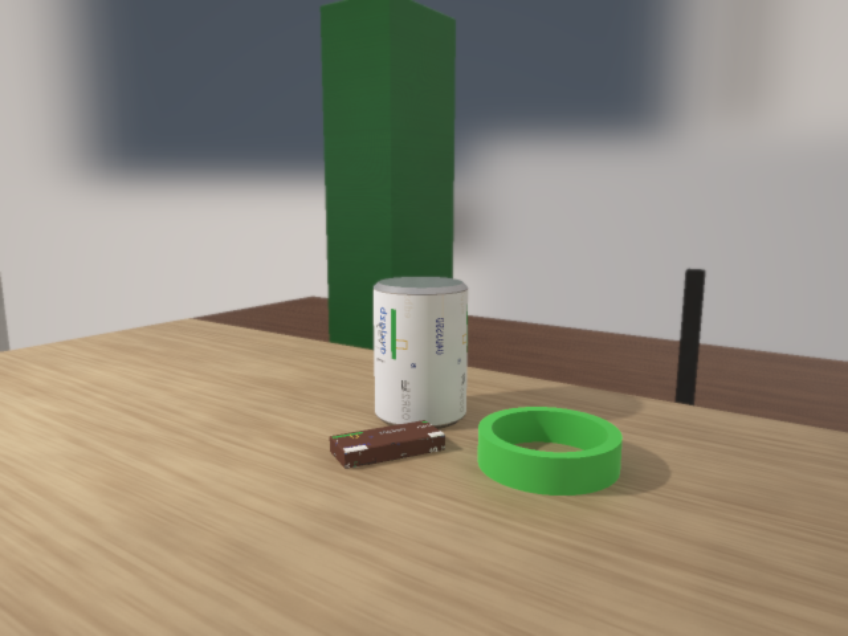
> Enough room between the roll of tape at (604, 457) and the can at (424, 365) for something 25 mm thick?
yes
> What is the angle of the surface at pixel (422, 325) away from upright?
roughly 0°
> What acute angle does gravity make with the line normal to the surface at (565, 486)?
roughly 90°
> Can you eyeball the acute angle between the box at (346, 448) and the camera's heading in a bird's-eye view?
roughly 64°
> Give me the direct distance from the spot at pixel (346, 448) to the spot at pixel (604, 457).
roughly 164 mm
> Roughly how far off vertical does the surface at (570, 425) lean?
roughly 0°
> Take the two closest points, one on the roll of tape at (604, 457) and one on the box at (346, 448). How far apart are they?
roughly 25 mm
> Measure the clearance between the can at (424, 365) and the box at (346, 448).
roughly 7 mm
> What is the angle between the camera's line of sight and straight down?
roughly 79°
